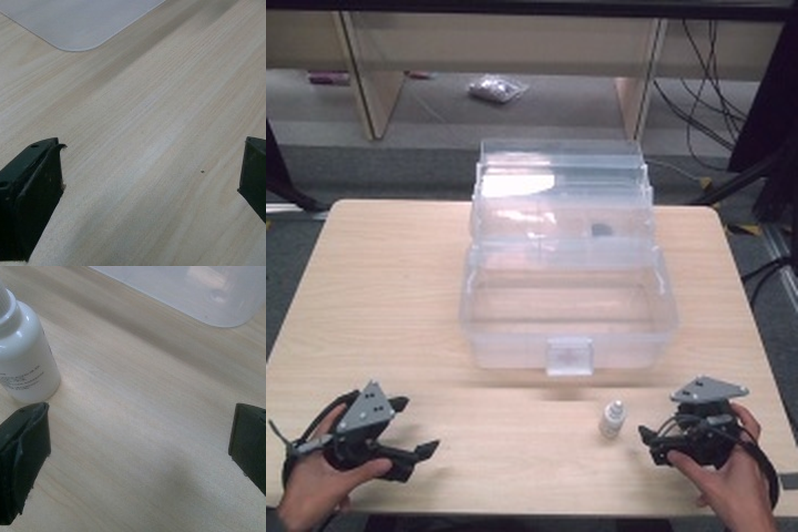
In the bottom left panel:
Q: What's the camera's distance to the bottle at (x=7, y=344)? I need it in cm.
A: 8.9 cm.
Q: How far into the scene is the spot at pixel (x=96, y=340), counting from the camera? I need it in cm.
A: 15.7 cm.
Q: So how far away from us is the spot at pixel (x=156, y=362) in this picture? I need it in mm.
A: 156 mm.
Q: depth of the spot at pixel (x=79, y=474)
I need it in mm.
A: 125 mm.
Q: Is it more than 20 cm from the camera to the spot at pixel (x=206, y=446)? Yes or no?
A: No.
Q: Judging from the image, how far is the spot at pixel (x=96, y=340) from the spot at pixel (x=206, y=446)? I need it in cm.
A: 9.4 cm.
